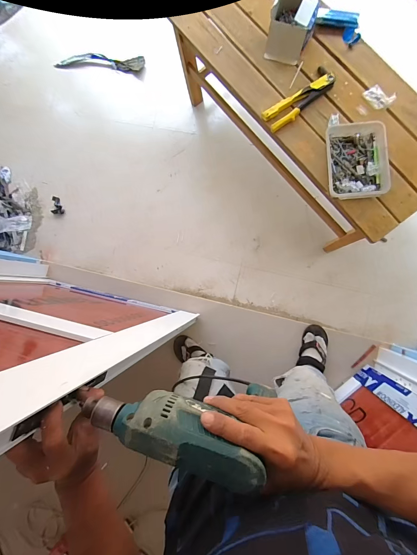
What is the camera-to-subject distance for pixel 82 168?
1461 mm

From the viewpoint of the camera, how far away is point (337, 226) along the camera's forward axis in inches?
40.90

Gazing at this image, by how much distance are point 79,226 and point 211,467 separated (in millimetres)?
1444

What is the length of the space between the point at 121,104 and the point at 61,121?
35.9 cm

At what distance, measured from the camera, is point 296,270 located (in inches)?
51.02

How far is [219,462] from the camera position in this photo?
277mm

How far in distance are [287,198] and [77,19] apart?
167.3cm

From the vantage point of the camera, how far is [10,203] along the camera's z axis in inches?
57.39

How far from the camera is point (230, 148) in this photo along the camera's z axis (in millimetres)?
1404

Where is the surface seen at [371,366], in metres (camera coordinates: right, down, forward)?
(0.703, 0.385, 1.171)

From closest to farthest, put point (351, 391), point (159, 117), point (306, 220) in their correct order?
point (351, 391) → point (306, 220) → point (159, 117)

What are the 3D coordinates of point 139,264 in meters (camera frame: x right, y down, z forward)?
(-0.349, -0.064, 1.378)

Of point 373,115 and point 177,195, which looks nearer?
point 373,115

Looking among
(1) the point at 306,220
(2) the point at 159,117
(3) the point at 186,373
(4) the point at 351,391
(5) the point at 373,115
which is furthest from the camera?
(2) the point at 159,117

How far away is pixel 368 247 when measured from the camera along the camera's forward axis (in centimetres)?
119.7

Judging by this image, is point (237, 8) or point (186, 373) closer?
point (186, 373)

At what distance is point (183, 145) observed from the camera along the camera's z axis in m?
1.385

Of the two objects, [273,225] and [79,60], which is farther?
[79,60]

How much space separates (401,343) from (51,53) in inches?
95.74

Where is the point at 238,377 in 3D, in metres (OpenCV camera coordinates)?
(0.139, 0.468, 1.272)

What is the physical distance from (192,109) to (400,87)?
0.920 metres

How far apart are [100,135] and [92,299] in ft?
3.113

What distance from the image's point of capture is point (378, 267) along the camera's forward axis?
1.197 m
